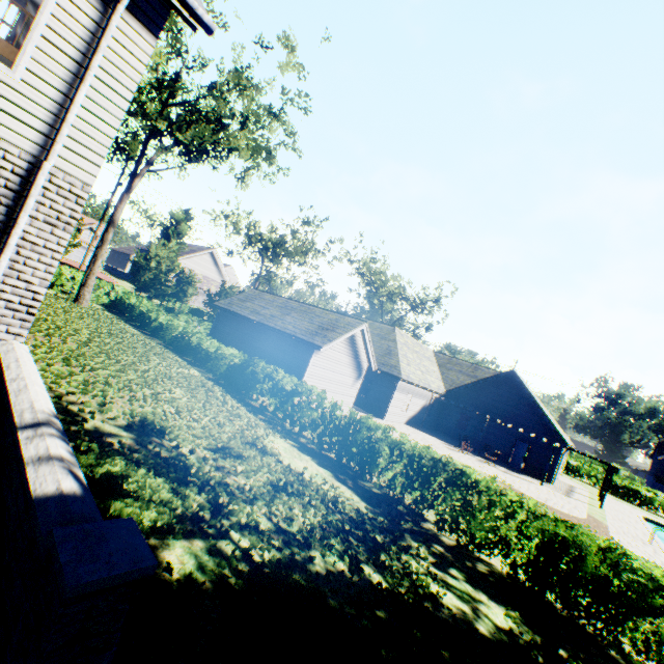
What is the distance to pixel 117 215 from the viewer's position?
75.5 feet

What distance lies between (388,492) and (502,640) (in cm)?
447

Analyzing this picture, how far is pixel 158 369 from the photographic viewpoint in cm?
1173

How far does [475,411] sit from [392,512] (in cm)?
2381

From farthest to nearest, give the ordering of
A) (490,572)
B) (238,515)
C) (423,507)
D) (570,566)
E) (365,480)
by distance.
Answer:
(365,480) > (423,507) > (490,572) > (570,566) > (238,515)

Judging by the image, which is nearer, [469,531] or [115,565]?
[115,565]

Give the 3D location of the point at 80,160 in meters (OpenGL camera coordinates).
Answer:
(-3.89, 2.65, -5.13)

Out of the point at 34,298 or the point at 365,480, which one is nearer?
the point at 34,298

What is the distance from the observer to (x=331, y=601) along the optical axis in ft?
13.8

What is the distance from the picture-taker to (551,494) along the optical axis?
21750mm

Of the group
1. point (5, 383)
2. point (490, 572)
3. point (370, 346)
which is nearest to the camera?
point (5, 383)

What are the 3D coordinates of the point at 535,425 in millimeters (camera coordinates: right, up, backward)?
(16868, -7769, -27469)

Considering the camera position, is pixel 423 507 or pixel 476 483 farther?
pixel 423 507

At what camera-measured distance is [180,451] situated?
6012mm

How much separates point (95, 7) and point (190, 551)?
294 inches

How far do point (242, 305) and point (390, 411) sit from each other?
13491mm

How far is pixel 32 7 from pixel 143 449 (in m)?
13.6

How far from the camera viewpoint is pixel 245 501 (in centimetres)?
552

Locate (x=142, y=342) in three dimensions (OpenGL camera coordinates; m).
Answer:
(-9.28, -0.53, -16.27)

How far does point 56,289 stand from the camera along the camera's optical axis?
24.3 metres

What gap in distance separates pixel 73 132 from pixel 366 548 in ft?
27.8

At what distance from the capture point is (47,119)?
15.6 feet

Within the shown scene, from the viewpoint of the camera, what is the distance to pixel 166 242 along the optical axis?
43.9 m
